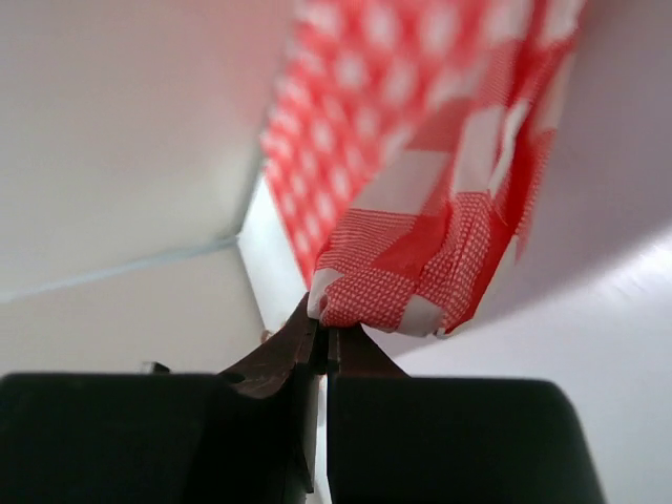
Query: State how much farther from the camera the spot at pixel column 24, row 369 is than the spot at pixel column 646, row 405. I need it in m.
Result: 0.563 m.
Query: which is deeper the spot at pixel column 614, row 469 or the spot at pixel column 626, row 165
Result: The spot at pixel column 614, row 469.
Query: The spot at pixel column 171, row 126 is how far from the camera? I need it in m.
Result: 0.538 m.
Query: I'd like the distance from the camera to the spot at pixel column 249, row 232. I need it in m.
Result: 0.863 m.
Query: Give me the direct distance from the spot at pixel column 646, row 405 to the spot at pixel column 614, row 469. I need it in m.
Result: 0.060 m.
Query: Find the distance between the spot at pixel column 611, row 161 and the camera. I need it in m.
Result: 0.208 m.
